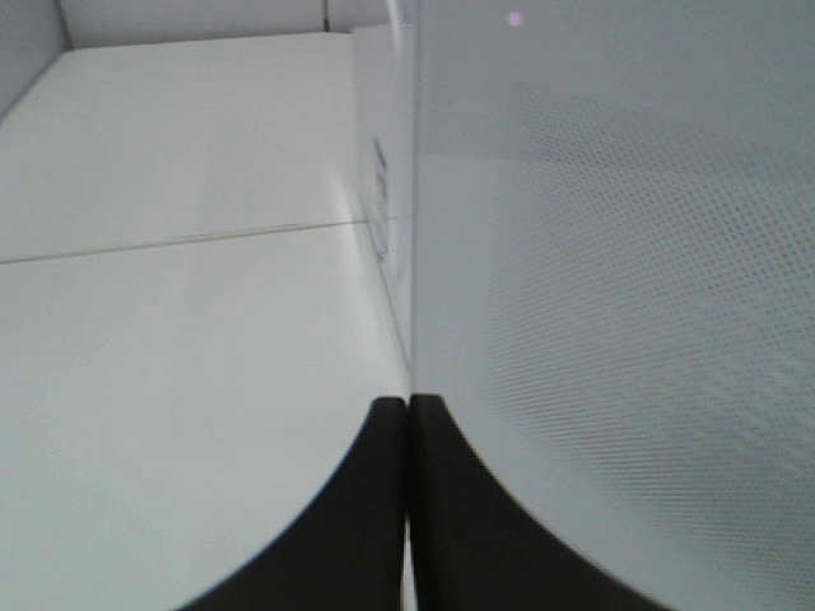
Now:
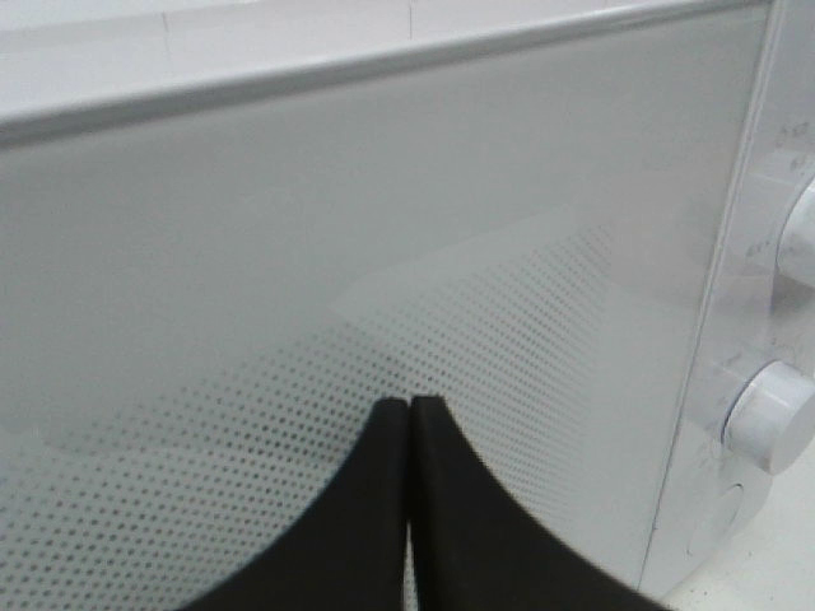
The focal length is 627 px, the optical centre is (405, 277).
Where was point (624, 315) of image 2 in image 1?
out of view
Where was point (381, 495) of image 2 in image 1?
on the gripper
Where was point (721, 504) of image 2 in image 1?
out of view
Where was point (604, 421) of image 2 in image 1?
out of view
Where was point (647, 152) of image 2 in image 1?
out of view
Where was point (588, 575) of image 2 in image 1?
on the gripper
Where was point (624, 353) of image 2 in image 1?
out of view
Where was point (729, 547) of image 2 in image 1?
out of view
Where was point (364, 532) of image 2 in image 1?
on the gripper
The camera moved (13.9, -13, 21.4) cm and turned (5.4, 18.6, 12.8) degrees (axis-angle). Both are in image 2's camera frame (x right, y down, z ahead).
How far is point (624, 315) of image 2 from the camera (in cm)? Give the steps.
In image 1: out of view, so can't triangulate
Depth by eye ~ 17.9 cm
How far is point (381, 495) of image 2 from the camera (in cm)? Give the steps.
In image 1: it moves with the camera, so can't triangulate
Depth by eye ~ 8.2 cm
